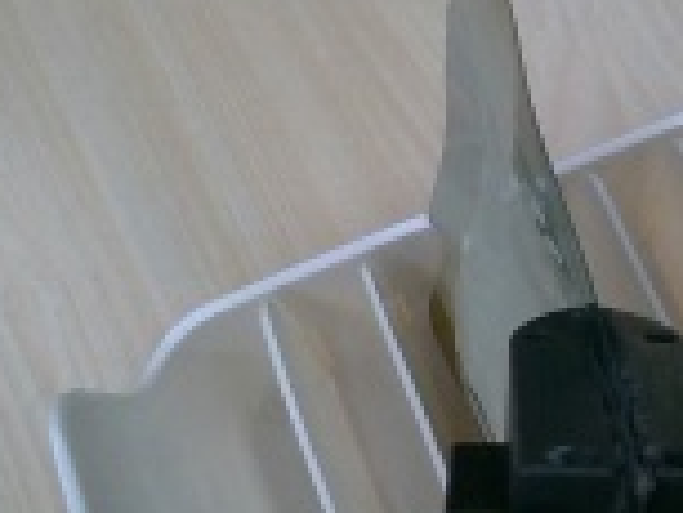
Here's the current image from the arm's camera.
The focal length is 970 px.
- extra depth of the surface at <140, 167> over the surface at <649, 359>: 210 millimetres.
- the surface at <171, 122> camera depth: 313 millimetres.
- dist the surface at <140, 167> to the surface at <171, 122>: 17 millimetres.
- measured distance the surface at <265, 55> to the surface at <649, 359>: 233 millimetres.
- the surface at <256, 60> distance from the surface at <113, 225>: 67 millimetres.
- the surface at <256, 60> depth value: 314 millimetres.
